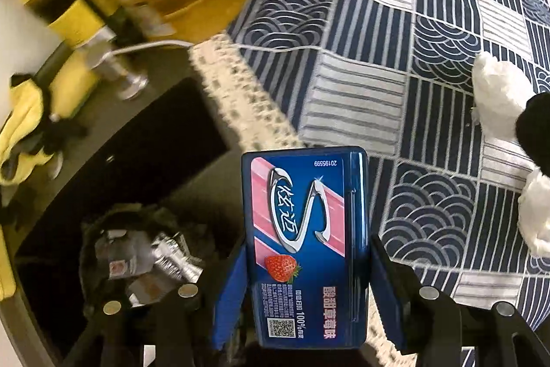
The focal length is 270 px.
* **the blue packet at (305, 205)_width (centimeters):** 4.7
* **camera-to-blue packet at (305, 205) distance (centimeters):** 9.9
